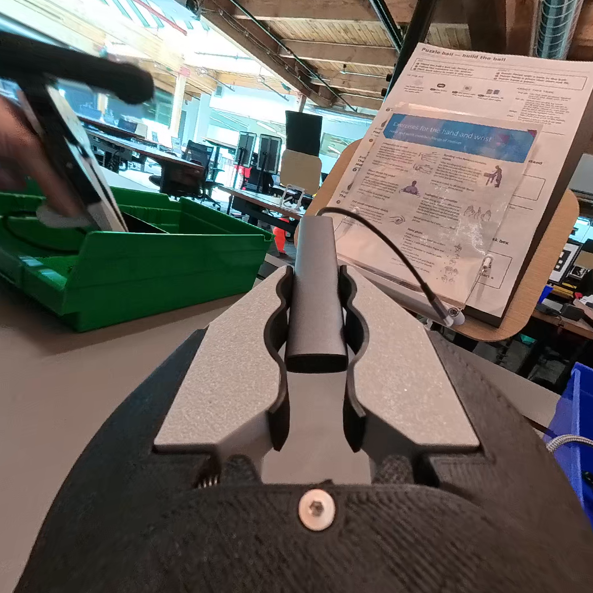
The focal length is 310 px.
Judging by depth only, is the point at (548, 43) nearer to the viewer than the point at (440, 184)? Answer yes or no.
no

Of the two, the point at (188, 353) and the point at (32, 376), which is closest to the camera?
the point at (188, 353)

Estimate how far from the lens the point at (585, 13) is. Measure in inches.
112.9 inches

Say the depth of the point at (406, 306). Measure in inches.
15.7 inches

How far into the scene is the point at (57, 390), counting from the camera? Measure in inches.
9.3 inches

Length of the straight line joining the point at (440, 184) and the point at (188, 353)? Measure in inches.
17.8 inches

